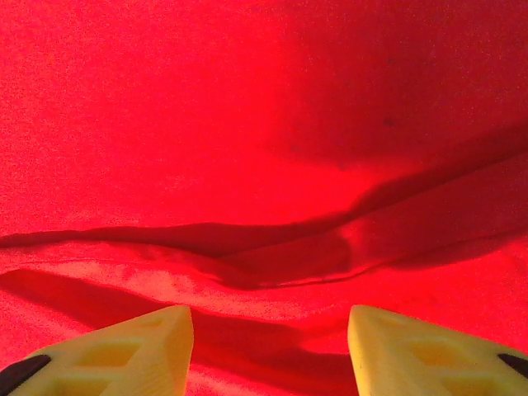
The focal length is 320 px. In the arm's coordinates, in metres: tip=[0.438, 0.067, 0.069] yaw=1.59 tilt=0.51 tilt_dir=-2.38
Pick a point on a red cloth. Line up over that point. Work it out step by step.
Red cloth: at (301, 161)
Spot straight below the gripper: (311, 269)
Offset right in the picture ≈ -0.005 m
Offset up in the picture ≈ 0.047 m
Picture right, in the arm's axes = (cos(yaw), sin(yaw)) = (cos(1.59), sin(1.59)) = (-0.019, 1.000)
Picture up, in the arm's axes = (-sin(yaw), cos(yaw)) = (-1.000, -0.019)
Move = offset right × picture right + offset up × picture up = -0.005 × (-0.019, 1.000) + 0.047 × (-1.000, -0.019) = (-0.047, -0.006) m
Goal = tip + move = (0.438, 0.067) + (-0.047, -0.006) = (0.391, 0.061) m
Length of the move = √((-0.047)² + (-0.006)²) = 0.047 m
Lined up before moving (within 0.02 m)? 0.047 ≥ 0.02, so no
